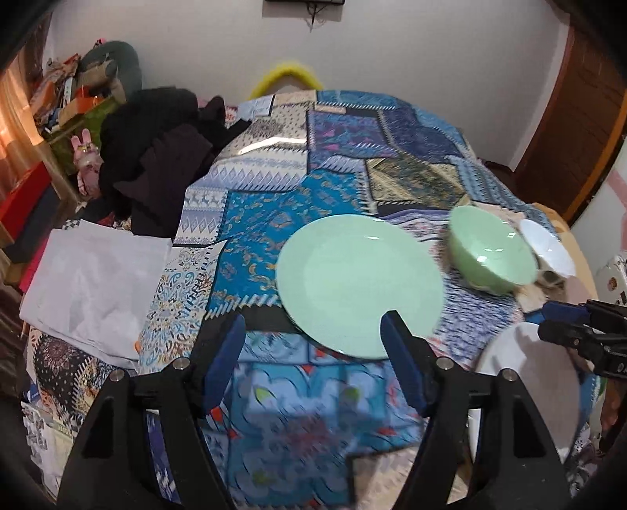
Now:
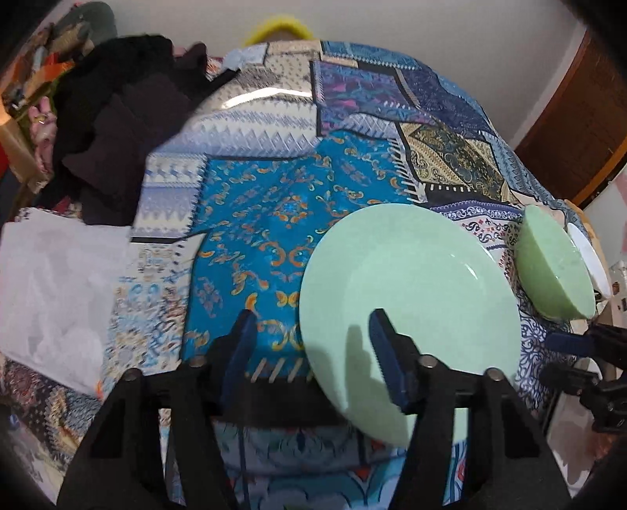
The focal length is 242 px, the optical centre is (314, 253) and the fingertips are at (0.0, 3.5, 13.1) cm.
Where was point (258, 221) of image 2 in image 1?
[261, 230]
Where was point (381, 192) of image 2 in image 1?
[344, 209]
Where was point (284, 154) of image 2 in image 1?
[282, 188]
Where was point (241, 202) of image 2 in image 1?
[252, 221]
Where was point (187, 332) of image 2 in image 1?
[212, 294]
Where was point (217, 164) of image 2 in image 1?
[236, 195]
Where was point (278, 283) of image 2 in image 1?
[268, 258]
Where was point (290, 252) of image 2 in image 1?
[277, 243]
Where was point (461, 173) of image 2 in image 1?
[415, 191]
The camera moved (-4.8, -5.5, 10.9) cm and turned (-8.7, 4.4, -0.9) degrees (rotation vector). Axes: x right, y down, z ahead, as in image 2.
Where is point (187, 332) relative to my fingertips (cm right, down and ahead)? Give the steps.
Match in image 1: (212, 294)
Lens distortion: too large to triangulate
Estimated depth ≈ 16.2 cm
Right of the camera ≈ -9.9 cm
Down from the camera ≈ 6.1 cm
From the fingertips = (right, down, depth) - fingertips = (-9.9, 6.1, 16.2) - (0.0, 3.5, 13.1) = (-9.9, 2.6, 3.1) cm
Is that point where the fingertips would close? no
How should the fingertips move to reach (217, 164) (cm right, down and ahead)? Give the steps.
Match in image 1: (236, 195)
Lens distortion: too large to triangulate
Estimated depth ≈ 27.5 cm
Right of the camera ≈ -12.3 cm
Down from the camera ≈ -11.4 cm
From the fingertips = (right, down, depth) - fingertips = (-12.3, -11.4, 27.5) - (0.0, 3.5, 13.1) = (-12.3, -14.9, 14.4) cm
Is that point where the fingertips would close? no
